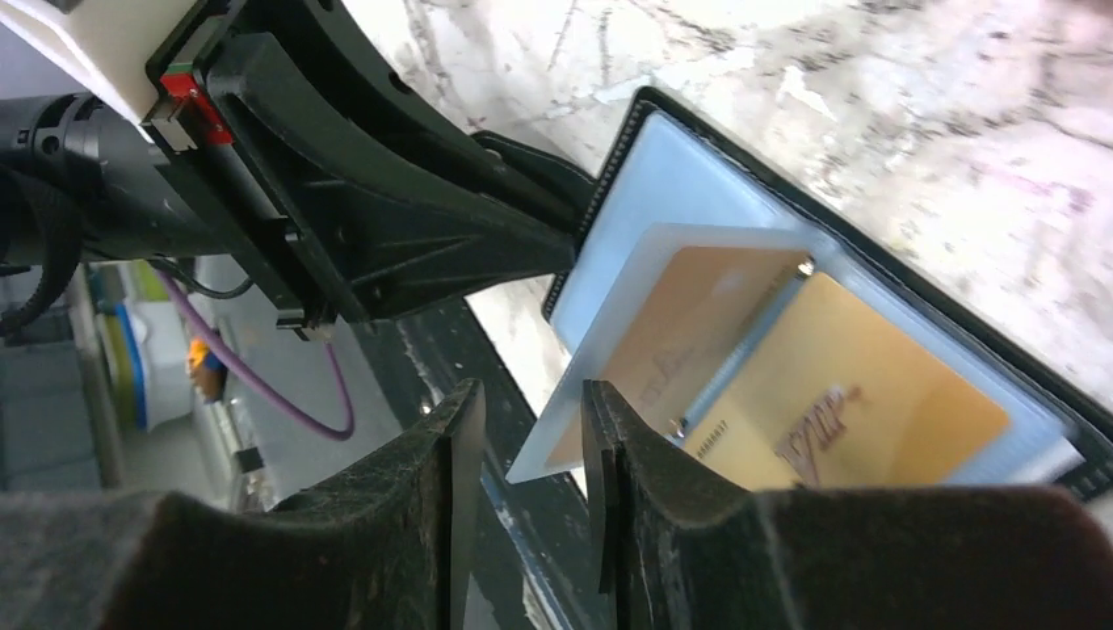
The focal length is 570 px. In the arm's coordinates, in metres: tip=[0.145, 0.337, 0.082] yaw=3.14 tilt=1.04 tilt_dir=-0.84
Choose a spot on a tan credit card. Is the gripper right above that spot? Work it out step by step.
Tan credit card: pixel (844, 412)
Spot straight below the gripper: (692, 346)
Offset right in the image ≈ 0.055 m
Offset up in the image ≈ -0.006 m
Image right, in the arm's axes = (cos(yaw), sin(yaw)) = (cos(3.14), sin(3.14)) = (-1.000, 0.002)
Image up, in the arm's axes = (-sin(yaw), cos(yaw)) = (-0.002, -1.000)
Move = offset right * image right + offset up * image up = 0.055 * (-1.000, 0.002) + (-0.006) * (-0.002, -1.000) = (-0.055, 0.006) m
New position = tip + move = (0.145, 0.337) + (-0.055, 0.006) = (0.090, 0.343) m
Distance to move = sqrt((-0.055)^2 + 0.006^2) = 0.055 m
Lined up (within 0.02 m)? 0.055 >= 0.02, so no
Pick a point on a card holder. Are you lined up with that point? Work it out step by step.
Card holder: pixel (681, 177)
Spot straight below the gripper: (692, 346)
Offset right in the image ≈ -0.002 m
Offset up in the image ≈ 0.056 m
Image right, in the arm's axes = (cos(yaw), sin(yaw)) = (cos(3.14), sin(3.14)) = (-1.000, 0.002)
Image up, in the arm's axes = (-sin(yaw), cos(yaw)) = (-0.002, -1.000)
Move = offset right * image right + offset up * image up = -0.002 * (-1.000, 0.002) + 0.056 * (-0.002, -1.000) = (0.002, -0.056) m
New position = tip + move = (0.145, 0.337) + (0.002, -0.056) = (0.147, 0.281) m
Distance to move = sqrt(0.002^2 + (-0.056)^2) = 0.056 m
Lined up (within 0.02 m)? 0.056 >= 0.02, so no
